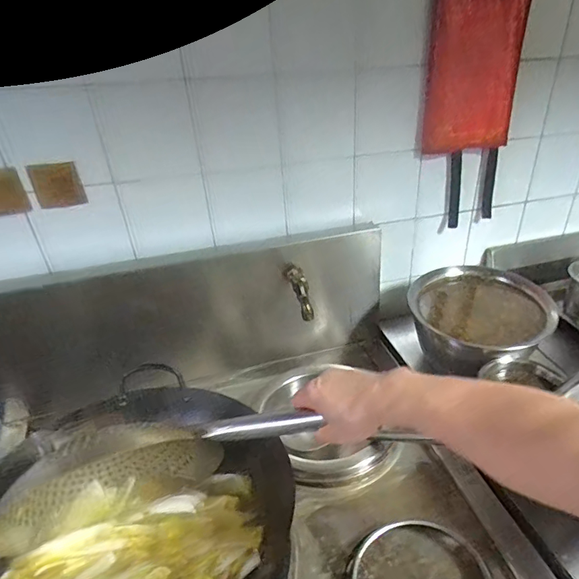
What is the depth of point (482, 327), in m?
0.909
